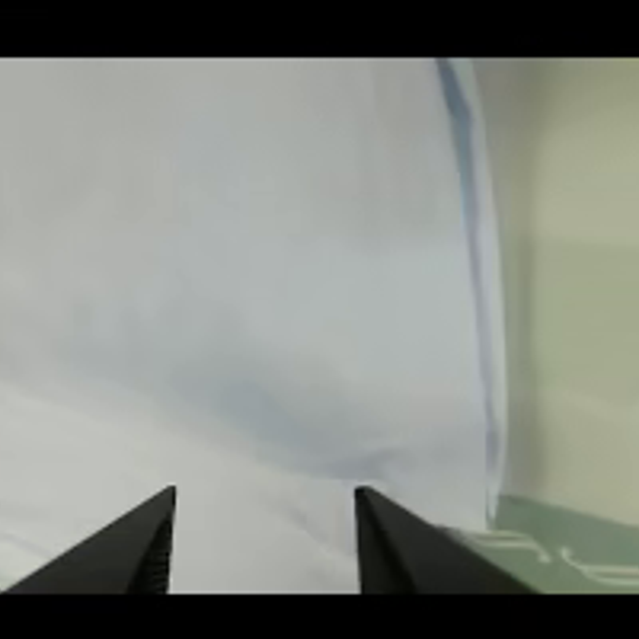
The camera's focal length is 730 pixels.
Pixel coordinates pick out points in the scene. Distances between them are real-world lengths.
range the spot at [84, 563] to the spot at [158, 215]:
5 inches
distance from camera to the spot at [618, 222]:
7 inches
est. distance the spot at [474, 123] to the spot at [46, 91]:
6 inches
